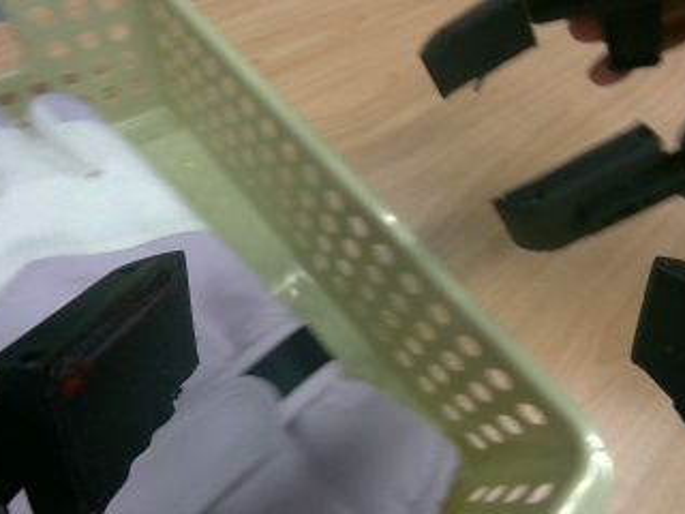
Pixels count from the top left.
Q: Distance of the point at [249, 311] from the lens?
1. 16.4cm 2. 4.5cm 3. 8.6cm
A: 1. 16.4cm
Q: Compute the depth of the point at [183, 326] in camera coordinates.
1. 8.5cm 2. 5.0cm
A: 1. 8.5cm
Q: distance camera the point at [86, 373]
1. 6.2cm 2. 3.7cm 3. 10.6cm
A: 1. 6.2cm
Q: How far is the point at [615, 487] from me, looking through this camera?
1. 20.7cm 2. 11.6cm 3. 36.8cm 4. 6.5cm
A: 1. 20.7cm
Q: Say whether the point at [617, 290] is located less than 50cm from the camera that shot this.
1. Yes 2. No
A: 1. Yes
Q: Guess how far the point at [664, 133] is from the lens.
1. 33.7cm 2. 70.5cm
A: 1. 33.7cm
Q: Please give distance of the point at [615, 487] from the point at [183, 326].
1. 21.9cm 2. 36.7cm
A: 1. 21.9cm
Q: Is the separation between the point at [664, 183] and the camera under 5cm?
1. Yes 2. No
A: 2. No
